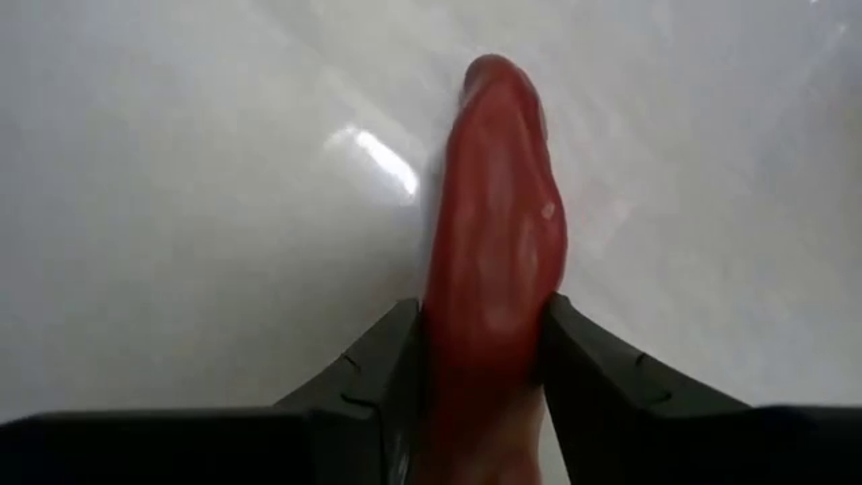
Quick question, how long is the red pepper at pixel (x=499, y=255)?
9.0 centimetres.

